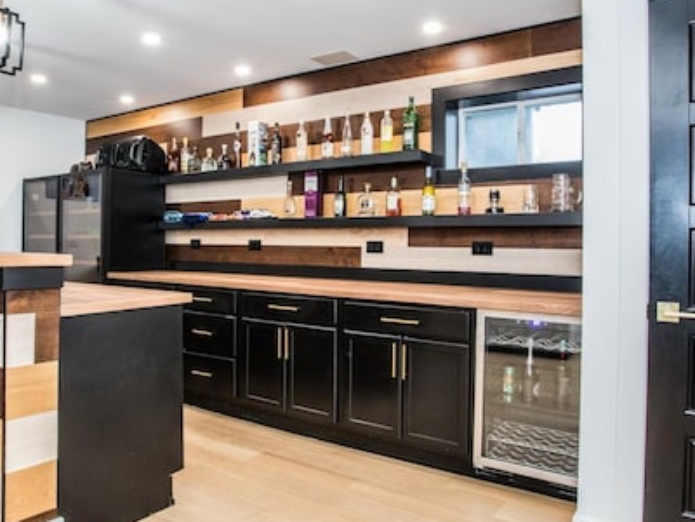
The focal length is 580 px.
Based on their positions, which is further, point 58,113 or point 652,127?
point 58,113

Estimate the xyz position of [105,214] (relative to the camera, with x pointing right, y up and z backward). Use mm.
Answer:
(-1957, 371, -4517)

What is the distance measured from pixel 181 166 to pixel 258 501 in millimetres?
3182

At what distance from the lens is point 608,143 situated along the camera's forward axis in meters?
2.28

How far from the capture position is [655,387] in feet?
7.29

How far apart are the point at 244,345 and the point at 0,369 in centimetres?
193

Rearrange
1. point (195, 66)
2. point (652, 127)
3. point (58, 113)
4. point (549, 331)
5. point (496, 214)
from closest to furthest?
point (652, 127) < point (549, 331) < point (496, 214) < point (195, 66) < point (58, 113)

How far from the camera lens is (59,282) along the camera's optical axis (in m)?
1.98

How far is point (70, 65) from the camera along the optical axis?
13.0ft

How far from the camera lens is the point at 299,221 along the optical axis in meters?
4.14

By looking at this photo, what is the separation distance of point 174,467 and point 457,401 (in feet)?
4.57

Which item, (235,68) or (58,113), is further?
(58,113)

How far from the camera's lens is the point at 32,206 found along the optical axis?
5.25 meters

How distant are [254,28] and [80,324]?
2144mm

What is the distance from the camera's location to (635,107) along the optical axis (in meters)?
2.24

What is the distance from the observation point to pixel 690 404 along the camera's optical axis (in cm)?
218

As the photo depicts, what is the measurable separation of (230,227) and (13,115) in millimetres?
2594

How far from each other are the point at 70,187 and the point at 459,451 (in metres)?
3.75

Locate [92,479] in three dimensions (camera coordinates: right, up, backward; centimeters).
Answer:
(-96, -82, -214)

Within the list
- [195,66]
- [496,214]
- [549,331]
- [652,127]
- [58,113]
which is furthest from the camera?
[58,113]

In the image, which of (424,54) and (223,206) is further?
(223,206)

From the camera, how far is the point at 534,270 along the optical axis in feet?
11.3

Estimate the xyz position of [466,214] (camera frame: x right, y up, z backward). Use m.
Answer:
(0.68, 0.27, -3.52)
